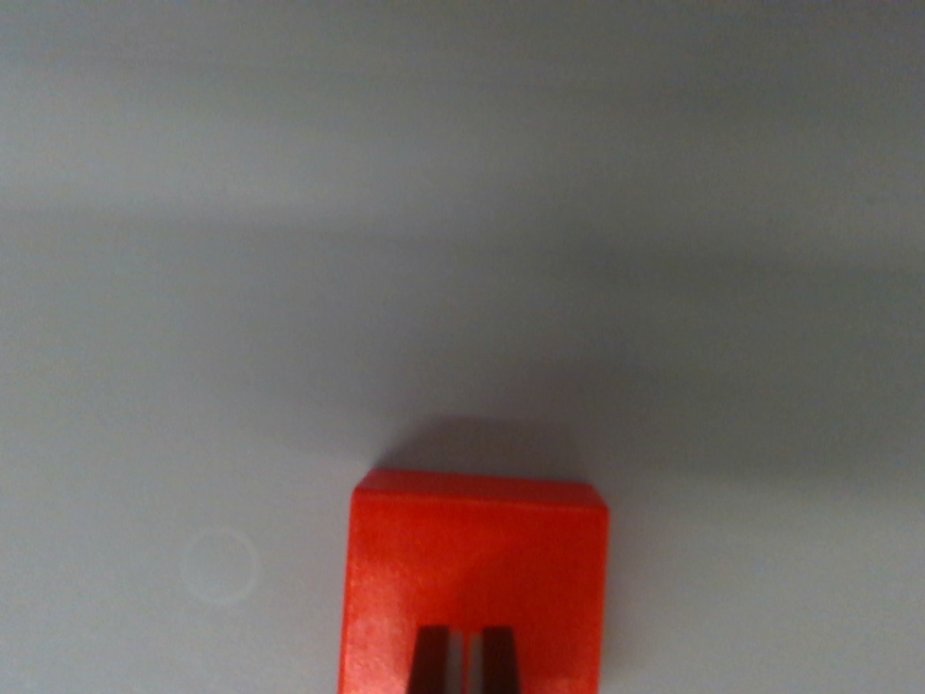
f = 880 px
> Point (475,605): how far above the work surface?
approx. 2.1 cm
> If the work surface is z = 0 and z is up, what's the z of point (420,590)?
approx. 2.1 cm
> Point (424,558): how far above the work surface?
approx. 2.1 cm
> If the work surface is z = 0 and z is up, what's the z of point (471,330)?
approx. 0.0 cm
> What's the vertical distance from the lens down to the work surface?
approx. 16.9 cm
